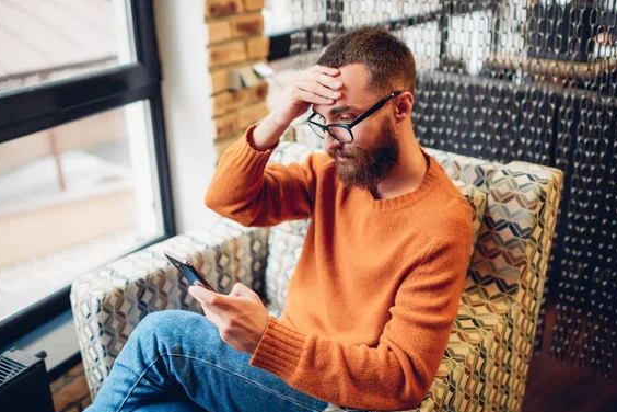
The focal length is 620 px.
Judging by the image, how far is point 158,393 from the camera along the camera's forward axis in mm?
1408

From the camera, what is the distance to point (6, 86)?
1701 mm

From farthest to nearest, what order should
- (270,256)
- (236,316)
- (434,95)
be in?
(434,95), (270,256), (236,316)

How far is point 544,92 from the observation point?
1955 millimetres

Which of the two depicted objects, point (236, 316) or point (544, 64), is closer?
point (236, 316)

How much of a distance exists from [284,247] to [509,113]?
907mm

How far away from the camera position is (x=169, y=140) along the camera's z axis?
2.22 meters

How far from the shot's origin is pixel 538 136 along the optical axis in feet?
6.77

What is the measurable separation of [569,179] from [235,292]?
1546mm

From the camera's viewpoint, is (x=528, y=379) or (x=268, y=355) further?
(x=528, y=379)

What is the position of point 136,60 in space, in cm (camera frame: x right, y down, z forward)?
(-57, -48, 204)

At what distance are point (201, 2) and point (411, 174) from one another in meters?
1.00

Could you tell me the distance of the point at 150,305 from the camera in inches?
65.0

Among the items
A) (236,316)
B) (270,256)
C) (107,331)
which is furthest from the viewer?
(270,256)

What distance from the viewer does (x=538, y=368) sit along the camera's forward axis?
225 cm

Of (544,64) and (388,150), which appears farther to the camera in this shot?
(544,64)

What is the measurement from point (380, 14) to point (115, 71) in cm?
109

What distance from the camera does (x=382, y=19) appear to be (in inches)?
88.8

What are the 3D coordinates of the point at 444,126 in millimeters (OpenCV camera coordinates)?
(497, -289, 2249)

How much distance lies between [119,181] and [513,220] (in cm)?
138

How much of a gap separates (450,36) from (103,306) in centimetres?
160

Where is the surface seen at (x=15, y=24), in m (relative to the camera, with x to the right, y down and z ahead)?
(-0.82, -0.51, 1.73)

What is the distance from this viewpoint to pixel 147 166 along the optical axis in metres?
2.23
